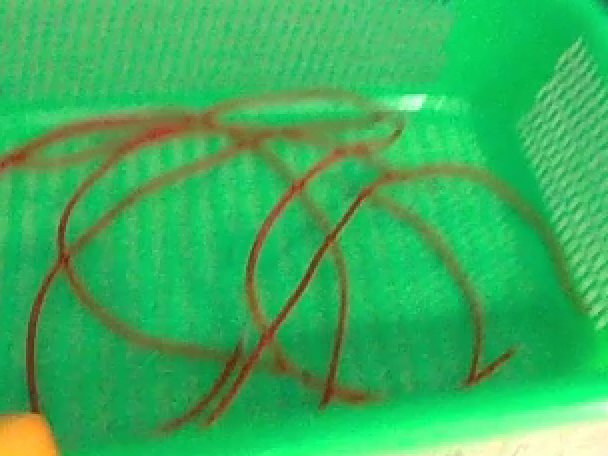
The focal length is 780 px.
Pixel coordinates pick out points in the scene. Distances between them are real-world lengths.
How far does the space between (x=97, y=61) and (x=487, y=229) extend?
219 mm

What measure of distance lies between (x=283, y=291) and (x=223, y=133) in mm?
102

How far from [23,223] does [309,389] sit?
0.517ft

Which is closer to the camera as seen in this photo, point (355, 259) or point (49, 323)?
point (49, 323)

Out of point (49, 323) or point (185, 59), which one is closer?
point (49, 323)

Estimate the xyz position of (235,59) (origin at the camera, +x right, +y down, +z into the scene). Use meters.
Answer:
(-0.036, -0.090, 0.422)

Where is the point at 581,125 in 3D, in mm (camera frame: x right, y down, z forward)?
(140, -52, 376)

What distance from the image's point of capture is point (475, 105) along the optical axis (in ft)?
1.46

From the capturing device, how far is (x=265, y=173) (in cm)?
41.7

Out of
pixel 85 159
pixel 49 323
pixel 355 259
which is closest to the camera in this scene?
pixel 49 323

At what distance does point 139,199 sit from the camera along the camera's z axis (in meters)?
0.40

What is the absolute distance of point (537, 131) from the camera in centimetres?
41.2

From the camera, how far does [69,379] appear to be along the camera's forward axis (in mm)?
346

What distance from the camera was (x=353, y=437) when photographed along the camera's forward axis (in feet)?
0.79

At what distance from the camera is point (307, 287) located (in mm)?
377

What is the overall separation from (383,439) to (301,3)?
246 millimetres

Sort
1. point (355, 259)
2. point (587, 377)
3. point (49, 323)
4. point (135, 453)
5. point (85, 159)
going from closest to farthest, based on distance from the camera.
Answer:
point (135, 453)
point (587, 377)
point (49, 323)
point (355, 259)
point (85, 159)

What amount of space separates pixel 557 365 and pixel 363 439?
157mm

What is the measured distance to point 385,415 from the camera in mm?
244

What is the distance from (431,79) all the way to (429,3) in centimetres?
4.9

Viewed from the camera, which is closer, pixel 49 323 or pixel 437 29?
pixel 49 323

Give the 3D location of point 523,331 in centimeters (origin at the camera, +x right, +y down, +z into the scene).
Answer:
(10.6, 5.0, 36.9)

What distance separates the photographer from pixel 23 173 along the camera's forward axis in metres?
0.41
